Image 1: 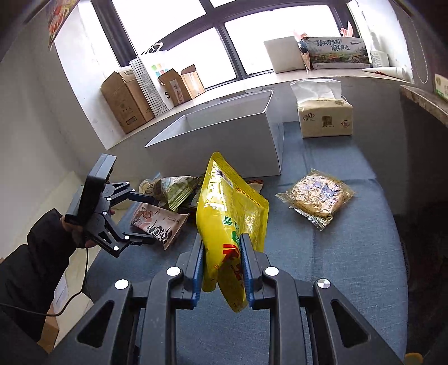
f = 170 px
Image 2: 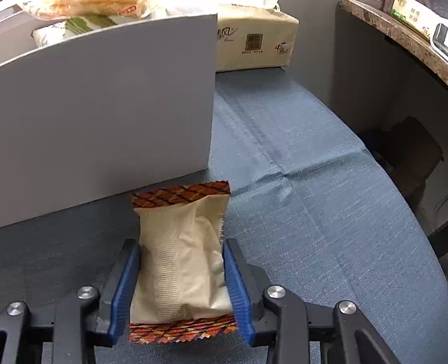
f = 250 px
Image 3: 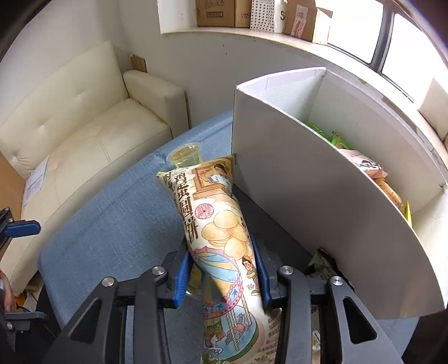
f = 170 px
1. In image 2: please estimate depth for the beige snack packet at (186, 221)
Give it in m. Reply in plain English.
It's roughly 0.120m from the lens.
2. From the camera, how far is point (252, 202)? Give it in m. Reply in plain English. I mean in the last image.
0.197m from the camera.
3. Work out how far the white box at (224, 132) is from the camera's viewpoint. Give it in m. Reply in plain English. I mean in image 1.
Somewhere near 0.278m.
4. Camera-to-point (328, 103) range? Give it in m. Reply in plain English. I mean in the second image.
Maybe 0.662m.
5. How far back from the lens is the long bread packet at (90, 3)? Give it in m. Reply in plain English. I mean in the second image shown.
I'd estimate 0.100m.
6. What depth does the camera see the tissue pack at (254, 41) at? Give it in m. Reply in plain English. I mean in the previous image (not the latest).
The depth is 0.266m.
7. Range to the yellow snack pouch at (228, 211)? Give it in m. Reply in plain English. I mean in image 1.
Approximately 0.113m.
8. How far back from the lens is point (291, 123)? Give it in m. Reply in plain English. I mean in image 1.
Its depth is about 0.453m.
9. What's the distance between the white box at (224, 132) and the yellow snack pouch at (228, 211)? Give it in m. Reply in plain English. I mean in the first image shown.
It comes to 0.201m.
